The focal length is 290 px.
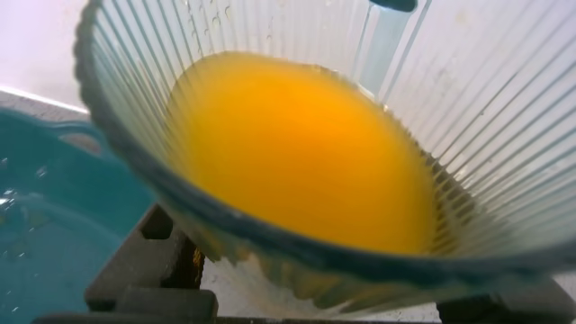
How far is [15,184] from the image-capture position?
0.23 meters

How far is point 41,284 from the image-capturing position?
217mm

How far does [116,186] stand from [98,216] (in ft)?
0.15

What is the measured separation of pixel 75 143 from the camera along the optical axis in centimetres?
21.1

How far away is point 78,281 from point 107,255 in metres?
0.03

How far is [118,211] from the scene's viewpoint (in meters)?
0.24

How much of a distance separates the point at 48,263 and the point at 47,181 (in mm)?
65

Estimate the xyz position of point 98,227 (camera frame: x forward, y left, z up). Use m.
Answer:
(0.246, 0.159, -0.053)

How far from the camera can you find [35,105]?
293 mm

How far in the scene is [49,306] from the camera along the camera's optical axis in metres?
0.21

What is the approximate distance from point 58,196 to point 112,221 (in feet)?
0.17

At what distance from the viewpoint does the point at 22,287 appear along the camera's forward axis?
214mm

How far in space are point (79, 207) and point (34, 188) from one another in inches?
1.46

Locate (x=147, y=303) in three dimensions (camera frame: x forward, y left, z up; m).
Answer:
(0.060, 0.029, -0.029)

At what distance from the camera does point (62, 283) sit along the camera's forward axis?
8.71 inches

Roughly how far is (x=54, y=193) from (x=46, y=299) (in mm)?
83

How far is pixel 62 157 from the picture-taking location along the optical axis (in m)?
0.22

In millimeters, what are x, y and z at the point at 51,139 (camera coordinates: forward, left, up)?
(210, 170, 19)
